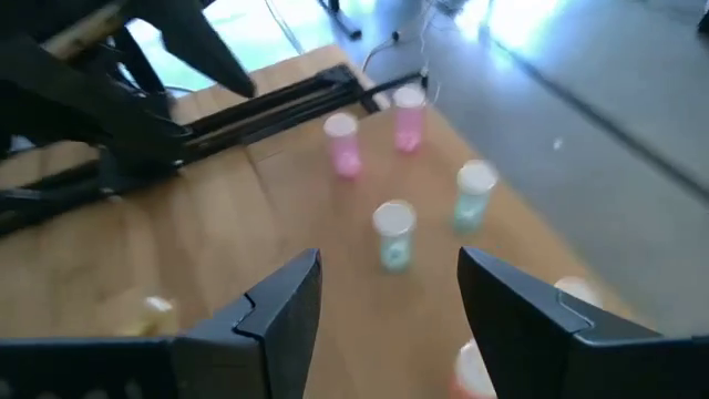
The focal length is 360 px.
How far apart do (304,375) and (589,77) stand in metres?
2.264

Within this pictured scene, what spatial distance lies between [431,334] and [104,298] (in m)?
0.420

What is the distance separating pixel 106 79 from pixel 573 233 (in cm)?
151.4

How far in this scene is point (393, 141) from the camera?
0.366 metres

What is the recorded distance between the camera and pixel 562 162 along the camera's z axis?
156.0cm

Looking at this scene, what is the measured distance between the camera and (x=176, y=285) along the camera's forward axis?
45.0cm

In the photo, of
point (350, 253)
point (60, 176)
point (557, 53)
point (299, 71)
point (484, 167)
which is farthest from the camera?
point (557, 53)

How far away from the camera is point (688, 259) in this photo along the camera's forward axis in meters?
1.266

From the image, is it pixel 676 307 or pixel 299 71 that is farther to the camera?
pixel 676 307

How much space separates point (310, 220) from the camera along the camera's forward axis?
317mm

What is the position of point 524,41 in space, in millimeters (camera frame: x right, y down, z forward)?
(957, -932, 2103)

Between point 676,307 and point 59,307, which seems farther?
point 676,307

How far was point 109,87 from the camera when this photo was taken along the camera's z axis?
173 millimetres

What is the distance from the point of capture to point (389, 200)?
0.324m

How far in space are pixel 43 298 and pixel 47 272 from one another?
40mm

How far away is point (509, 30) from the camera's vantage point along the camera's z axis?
2.186 meters

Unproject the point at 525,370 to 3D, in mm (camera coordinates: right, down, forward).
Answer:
(33, 34, 72)

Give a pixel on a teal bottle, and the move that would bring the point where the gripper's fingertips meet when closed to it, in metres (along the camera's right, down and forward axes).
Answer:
(393, 235), offset (0.010, 0.005, 0.125)
